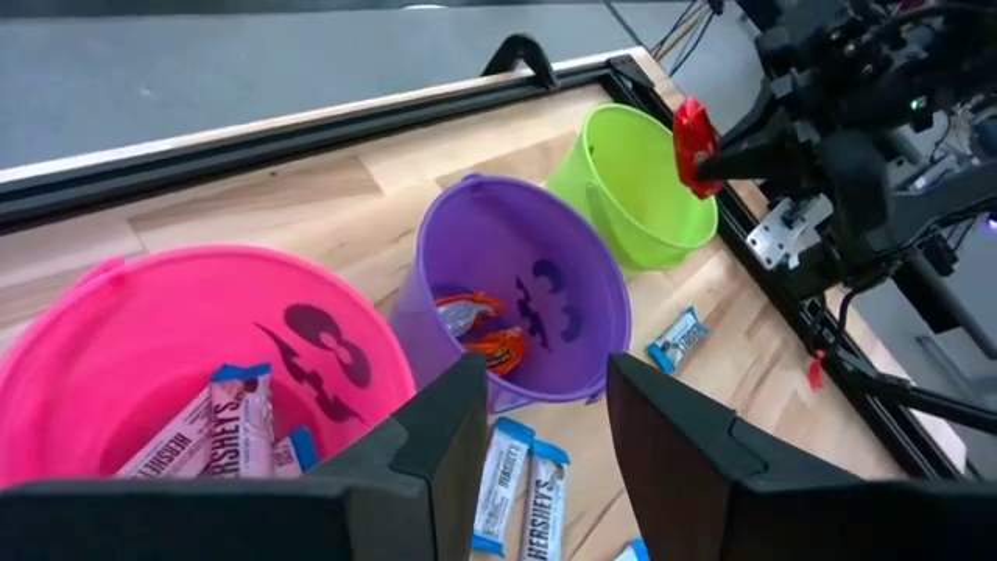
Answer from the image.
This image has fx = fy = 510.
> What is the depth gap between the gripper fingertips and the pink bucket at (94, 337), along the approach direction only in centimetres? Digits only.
8.5
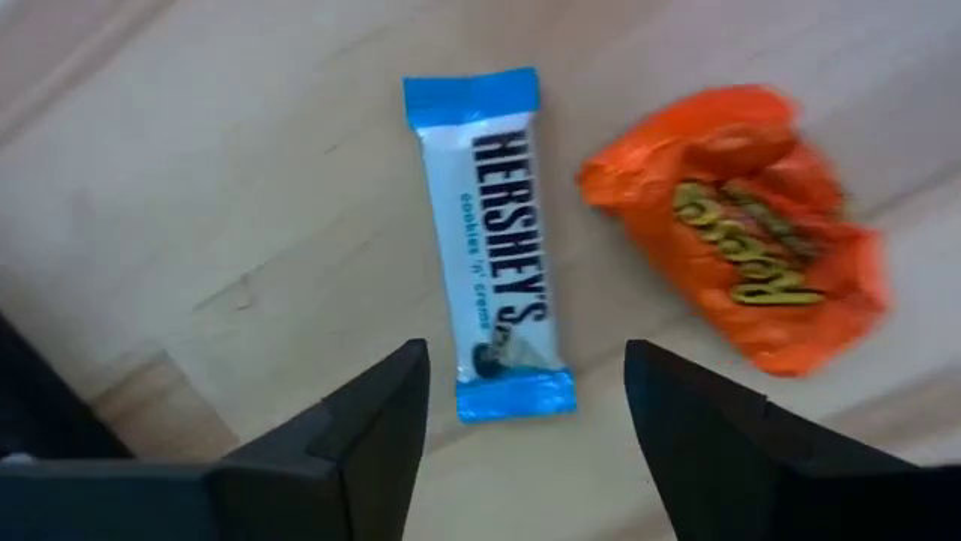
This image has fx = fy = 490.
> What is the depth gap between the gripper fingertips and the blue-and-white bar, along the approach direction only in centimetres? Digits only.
2.6
